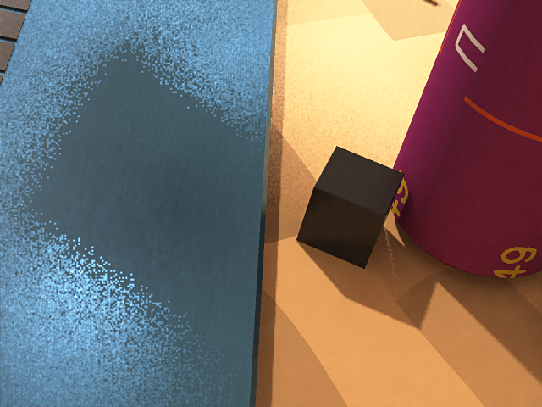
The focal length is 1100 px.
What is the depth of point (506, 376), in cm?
34.2
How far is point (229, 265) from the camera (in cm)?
33.3
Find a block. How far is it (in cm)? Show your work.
Pixel: (349, 206)
Edge pixels: (329, 253), (368, 158)
Apparent size = √((368 − 329)² + (253 − 158)²) = 103 px
Real size ≈ 3.4 cm
Distance = focal length × real size ÷ apparent size = 1100 × 3.4 ÷ 103 = 36.3 cm
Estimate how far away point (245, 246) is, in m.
0.341
